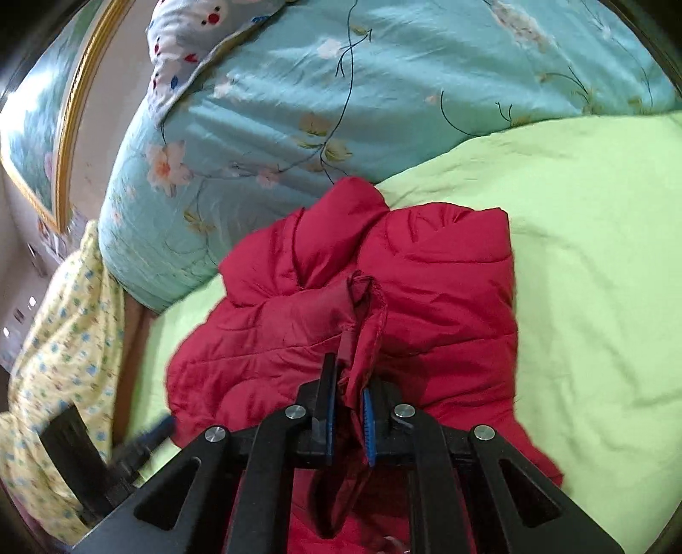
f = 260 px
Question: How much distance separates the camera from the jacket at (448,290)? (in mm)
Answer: 142 mm

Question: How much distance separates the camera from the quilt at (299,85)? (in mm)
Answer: 231 mm

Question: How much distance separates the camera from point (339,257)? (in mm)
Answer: 265 mm

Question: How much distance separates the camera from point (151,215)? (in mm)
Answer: 376 mm

